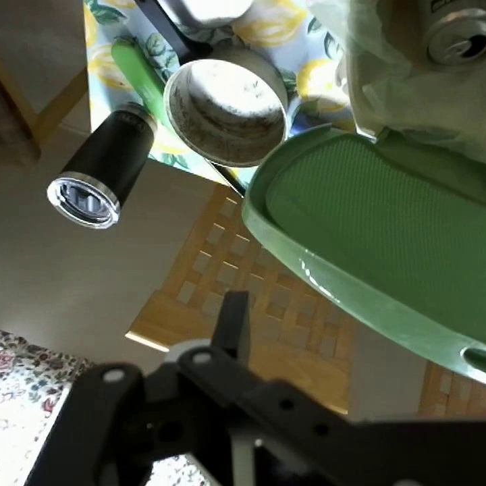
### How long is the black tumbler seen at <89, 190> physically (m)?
About 0.187 m.

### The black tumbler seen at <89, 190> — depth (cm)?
Somewhere near 63.4 cm.

